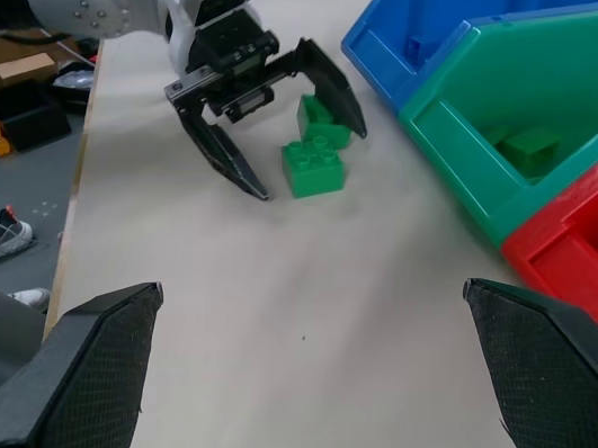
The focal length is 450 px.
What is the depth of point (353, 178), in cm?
28.4
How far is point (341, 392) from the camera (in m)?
0.19
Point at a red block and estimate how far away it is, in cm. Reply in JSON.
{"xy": [587, 251], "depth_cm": 17.4}
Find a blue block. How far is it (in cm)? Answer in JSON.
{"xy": [409, 29], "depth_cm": 34.1}
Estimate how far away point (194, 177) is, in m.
0.28
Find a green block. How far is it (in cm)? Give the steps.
Position in the image: (312, 163)
Endpoints: (308, 142), (319, 194)
Size in pixels = √((319 - 308)² + (194 - 142)²) = 53 px
Real size ≈ 3.2 cm
Distance from the camera = focal length × real size / size in pixels = 450 × 3.2 / 53 = 27.2 cm
